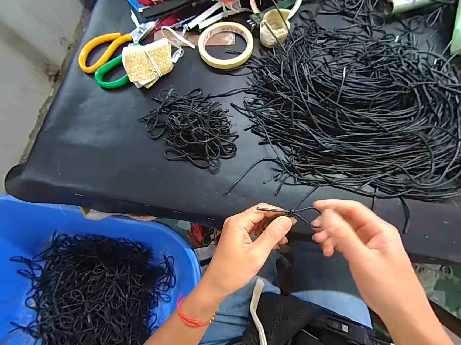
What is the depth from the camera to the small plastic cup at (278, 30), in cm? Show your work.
Edge pixels: (274, 8), (274, 47)
True size parallel to the image plane ~ 6.5 cm
Size in pixels = 47 - 8 = 39 px
Focal length ~ 200 px
Depth = focal length * true size / size in pixels = 200 * 6.5 / 39 = 33.3 cm
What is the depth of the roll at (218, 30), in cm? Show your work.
Edge pixels: (198, 45), (253, 45)
True size parallel to the image plane ~ 9.6 cm
Size in pixels = 253 - 198 = 55 px
Depth = focal length * true size / size in pixels = 200 * 9.6 / 55 = 34.9 cm
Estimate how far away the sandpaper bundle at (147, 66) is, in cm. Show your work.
Edge pixels: (122, 63), (173, 63)
True size parallel to the image plane ~ 8.5 cm
Size in pixels = 173 - 122 = 51 px
Depth = focal length * true size / size in pixels = 200 * 8.5 / 51 = 33.3 cm
